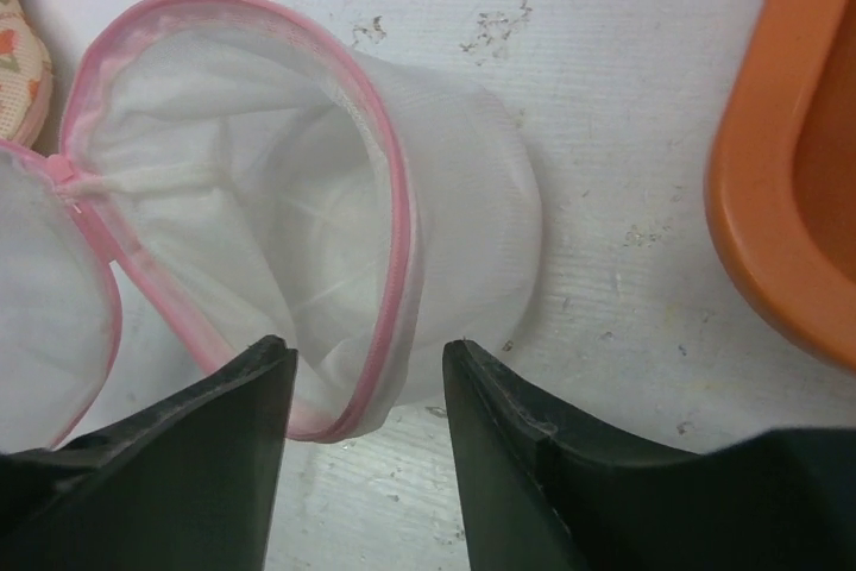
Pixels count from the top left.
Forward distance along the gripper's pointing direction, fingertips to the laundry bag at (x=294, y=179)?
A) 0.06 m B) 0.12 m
B) 0.12 m
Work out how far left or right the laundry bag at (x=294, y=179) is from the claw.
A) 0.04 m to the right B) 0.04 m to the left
B) 0.04 m to the left
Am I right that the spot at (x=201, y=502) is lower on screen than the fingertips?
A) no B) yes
B) yes
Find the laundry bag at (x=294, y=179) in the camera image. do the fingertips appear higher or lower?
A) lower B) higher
A) lower
